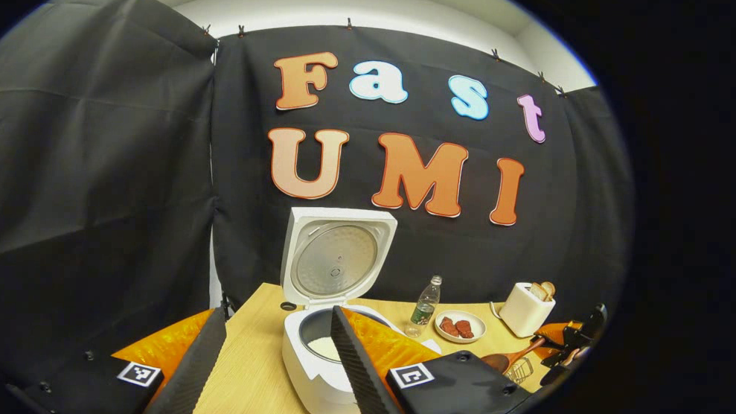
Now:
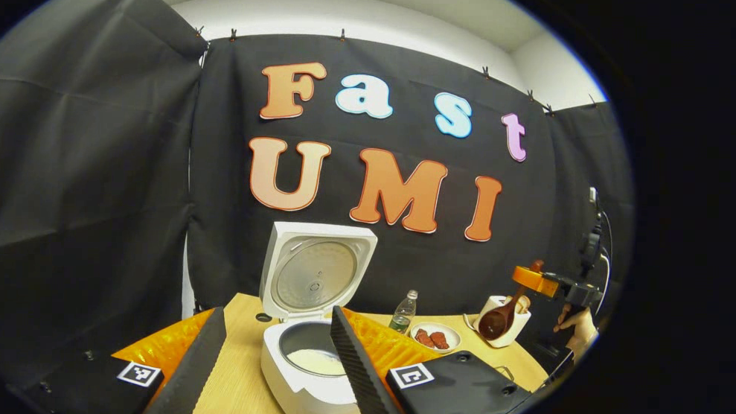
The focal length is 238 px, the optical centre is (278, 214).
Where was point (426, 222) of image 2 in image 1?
[449, 206]
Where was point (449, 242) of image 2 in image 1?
[474, 226]
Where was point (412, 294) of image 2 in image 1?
[436, 280]
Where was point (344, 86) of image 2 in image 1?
[356, 73]
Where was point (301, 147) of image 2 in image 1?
[319, 135]
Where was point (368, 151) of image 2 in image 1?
[386, 136]
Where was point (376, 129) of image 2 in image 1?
[393, 114]
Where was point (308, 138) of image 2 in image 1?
[325, 126]
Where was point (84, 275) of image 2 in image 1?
[111, 269]
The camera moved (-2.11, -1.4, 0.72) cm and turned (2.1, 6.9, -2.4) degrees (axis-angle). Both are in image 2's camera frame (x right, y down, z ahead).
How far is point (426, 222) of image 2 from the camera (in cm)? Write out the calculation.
In image 1: (449, 206)
Lens distortion: too large to triangulate
Depth by eye ≈ 80.0 cm
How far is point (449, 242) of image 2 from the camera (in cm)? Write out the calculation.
In image 1: (474, 226)
Lens distortion: too large to triangulate
Depth by eye ≈ 78.4 cm
